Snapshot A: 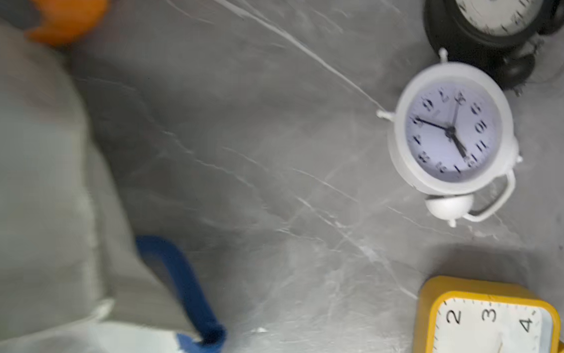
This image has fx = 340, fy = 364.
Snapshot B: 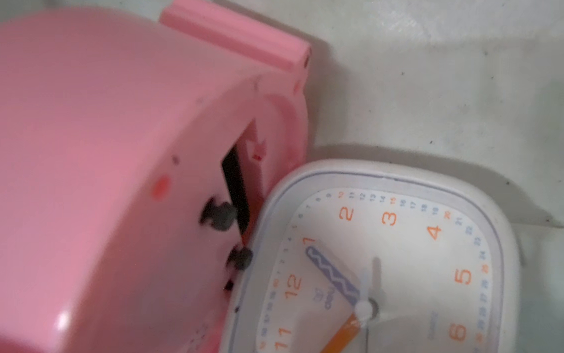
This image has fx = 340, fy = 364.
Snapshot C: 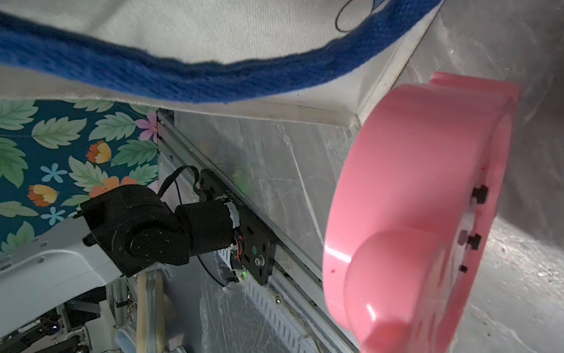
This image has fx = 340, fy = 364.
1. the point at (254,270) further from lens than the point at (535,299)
yep
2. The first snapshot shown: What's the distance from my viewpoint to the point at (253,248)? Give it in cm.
Looks like 27 cm.
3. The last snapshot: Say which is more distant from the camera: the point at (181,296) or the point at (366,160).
the point at (181,296)
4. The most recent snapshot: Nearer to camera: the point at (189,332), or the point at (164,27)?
That would be the point at (164,27).
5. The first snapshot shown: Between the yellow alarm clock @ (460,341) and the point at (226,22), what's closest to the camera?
It looks like the yellow alarm clock @ (460,341) is nearer.
